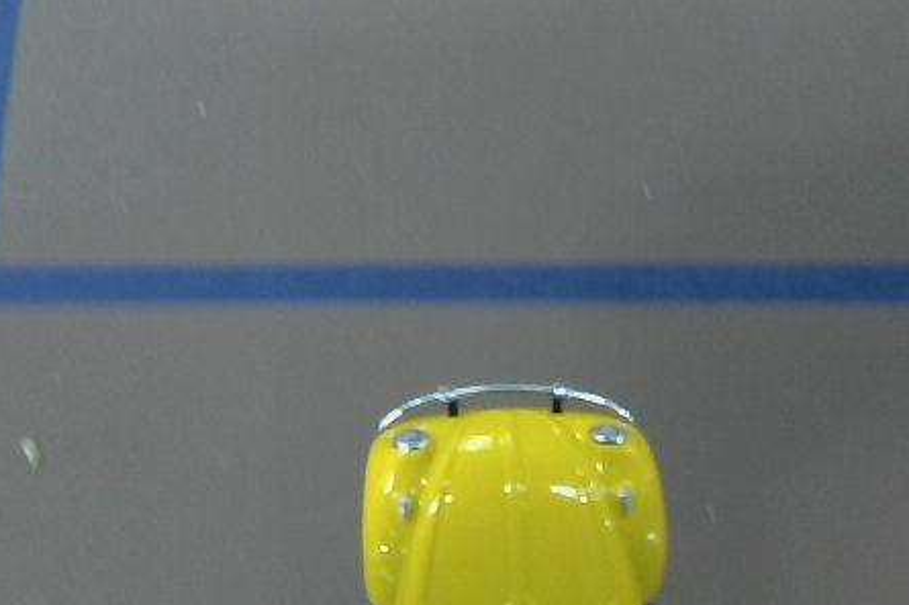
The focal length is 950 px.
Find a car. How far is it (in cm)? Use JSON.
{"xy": [513, 516], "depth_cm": 13.3}
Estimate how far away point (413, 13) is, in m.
0.257
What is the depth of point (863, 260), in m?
0.235
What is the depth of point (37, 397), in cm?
23.2
